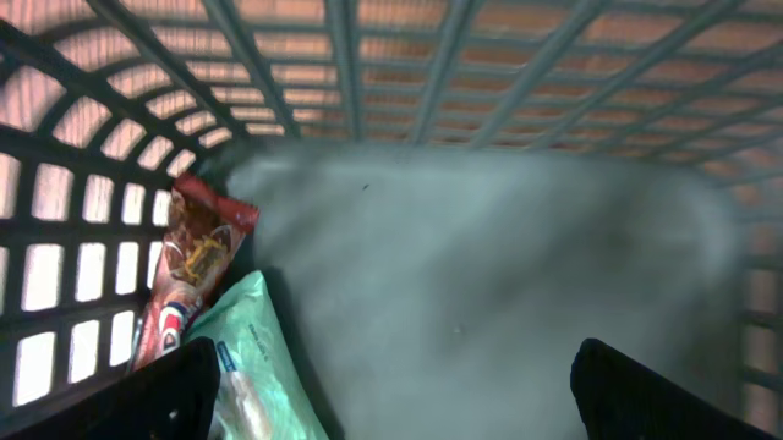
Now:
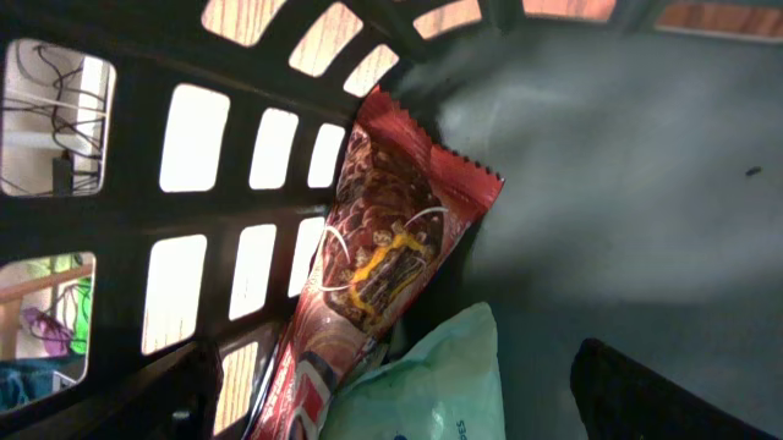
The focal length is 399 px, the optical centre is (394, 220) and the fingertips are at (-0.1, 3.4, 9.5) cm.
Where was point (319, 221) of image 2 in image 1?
[159, 242]
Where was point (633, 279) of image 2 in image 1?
[331, 244]
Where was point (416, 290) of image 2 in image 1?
[221, 270]
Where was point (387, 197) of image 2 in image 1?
[197, 224]
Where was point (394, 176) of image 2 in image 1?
[199, 213]
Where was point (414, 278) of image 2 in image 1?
[218, 262]
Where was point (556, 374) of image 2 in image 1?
[304, 303]
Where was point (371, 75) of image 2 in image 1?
[180, 166]
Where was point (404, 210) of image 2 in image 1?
[207, 229]
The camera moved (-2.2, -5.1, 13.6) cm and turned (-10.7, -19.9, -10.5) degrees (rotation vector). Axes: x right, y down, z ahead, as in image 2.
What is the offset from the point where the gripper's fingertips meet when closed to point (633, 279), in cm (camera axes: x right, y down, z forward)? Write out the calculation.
Same point in image 1: (331, 244)
Lens distortion: small
With the camera's turn undone = (331, 244) rotated by (10.7, 19.9, 10.5) degrees = (474, 170)
Parallax in x = 474 - 633 = -159 px
Pixels from centre = 474 - 394 = 80 px
Depth = (focal length × move right - pixels from centre × move ahead) / parallax = (399 × (-2.2) - 80 × 13.6) / (-159) = (-877.8 - 1088) / (-159) = -1965.8 / (-159) = 12.4 cm
Right of the camera = (x - centre x) × depth / focal length = (633 - 394) × 12.4 / 399 = 7.4 cm
Down from the camera = (y - centre y) × depth / focal length = (279 - 220) × 12.4 / 399 = 1.8 cm
From the fingertips = (right, down, depth) - fingertips = (7.4, 1.8, 12.4) - (-0.1, 3.4, 9.5) = (7.5, -1.6, 2.9) cm
Between the fingers? no
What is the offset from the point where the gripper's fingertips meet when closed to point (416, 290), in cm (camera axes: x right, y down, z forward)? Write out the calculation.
Same point in image 1: (221, 270)
Lens distortion: small
With the camera's turn undone = (221, 270) rotated by (10.7, 19.9, 10.5) degrees = (370, 176)
Parallax in y = 176 - 290 = -114 px
Pixels from centre = 176 - 220 = -44 px
Depth = (focal length × move down - pixels from centre × move ahead) / parallax = (399 × (-5.1) - (-44) × 13.6) / (-114) = (-2034.9 - (-598.4)) / (-114) = -1436.5 / (-114) = 12.6 cm
Right of the camera = (x - centre x) × depth / focal length = (416 - 394) × 12.6 / 399 = 0.7 cm
Down from the camera = (y - centre y) × depth / focal length = (290 - 220) × 12.6 / 399 = 2.2 cm
From the fingertips = (right, down, depth) - fingertips = (0.7, 2.2, 12.6) - (-0.1, 3.4, 9.5) = (0.8, -1.2, 3.1) cm
Between the fingers? no
